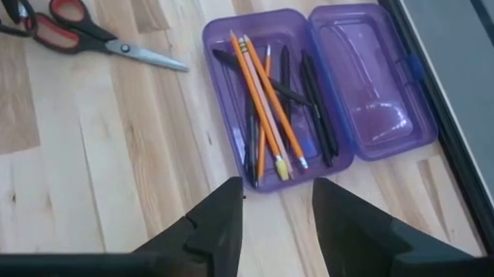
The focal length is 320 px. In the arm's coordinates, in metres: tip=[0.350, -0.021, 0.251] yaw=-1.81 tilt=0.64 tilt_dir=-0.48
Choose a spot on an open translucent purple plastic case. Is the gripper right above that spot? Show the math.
Open translucent purple plastic case: at (327, 94)
Spot straight below the gripper: (215, 210)
Offset right in the image ≈ 0.137 m
Offset up in the image ≈ 0.144 m
Image right, in the arm's axes = (cos(yaw), sin(yaw)) = (cos(-1.81), sin(-1.81)) = (-0.237, -0.972)
Image up, in the arm's axes = (-sin(yaw), cos(yaw)) = (0.972, -0.237)
Move = offset right · image right + offset up · image up = 0.137 · (-0.237, -0.972) + 0.144 · (0.972, -0.237) = (0.107, -0.167) m
Target = tip + move = (0.350, -0.021) + (0.107, -0.167) = (0.457, -0.188) m
Distance to move = √(0.107² + (-0.167)²) = 0.198 m
Lined up (within 0.02 m)? 0.198 ≥ 0.02, so no
